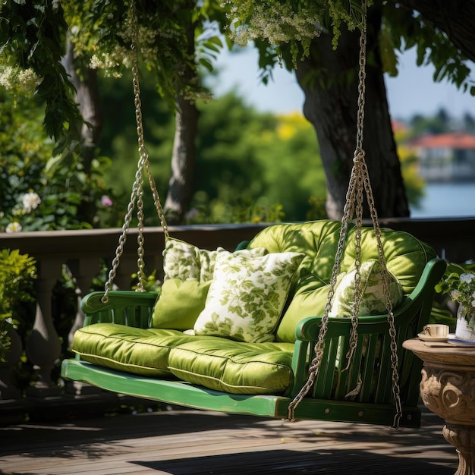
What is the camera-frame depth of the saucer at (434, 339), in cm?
561.8
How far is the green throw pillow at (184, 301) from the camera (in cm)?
740.7
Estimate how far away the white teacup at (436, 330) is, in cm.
568.1
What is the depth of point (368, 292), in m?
6.014
